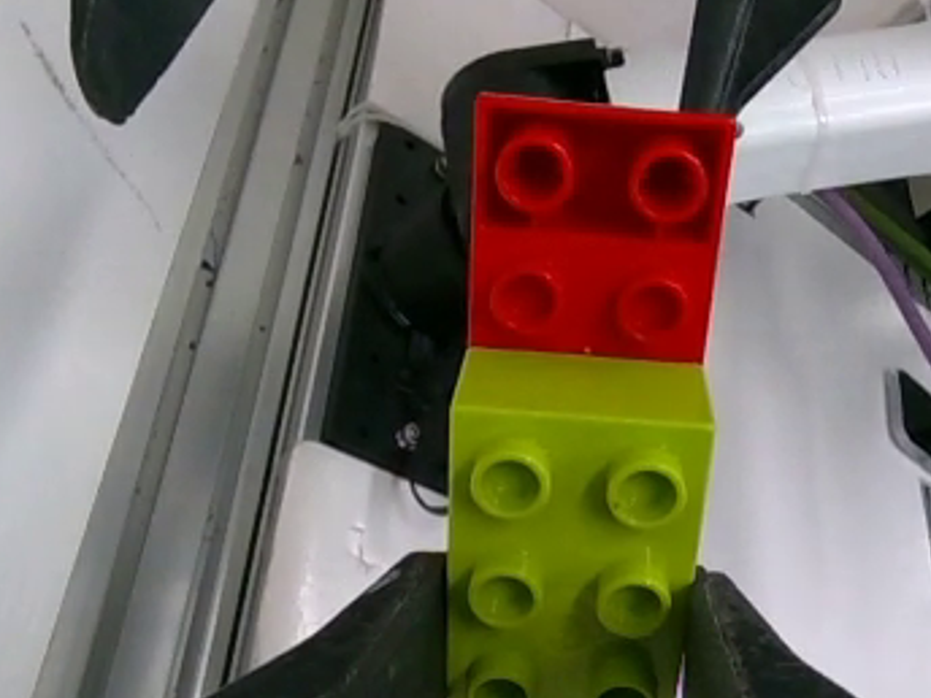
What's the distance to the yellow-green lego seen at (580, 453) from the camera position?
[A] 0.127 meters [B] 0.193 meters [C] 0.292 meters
[A]
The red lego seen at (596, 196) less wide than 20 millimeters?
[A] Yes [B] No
[B]
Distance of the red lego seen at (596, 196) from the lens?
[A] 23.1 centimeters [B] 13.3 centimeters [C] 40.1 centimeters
[B]
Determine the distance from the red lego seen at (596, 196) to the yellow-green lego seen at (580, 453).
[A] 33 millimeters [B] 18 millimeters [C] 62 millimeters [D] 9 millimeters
[A]
